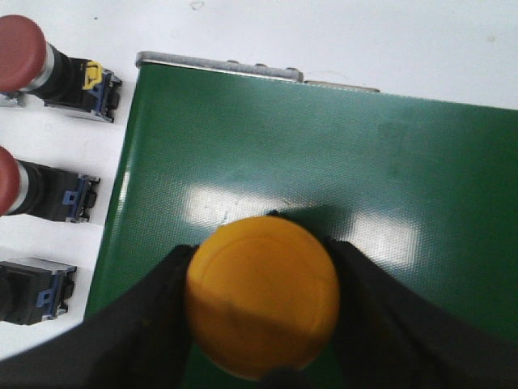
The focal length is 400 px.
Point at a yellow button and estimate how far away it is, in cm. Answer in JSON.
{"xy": [263, 293], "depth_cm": 9.5}
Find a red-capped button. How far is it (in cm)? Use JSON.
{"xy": [22, 40], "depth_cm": 18.7}
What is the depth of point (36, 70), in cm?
18.8
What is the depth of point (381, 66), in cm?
24.1
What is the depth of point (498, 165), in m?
0.16
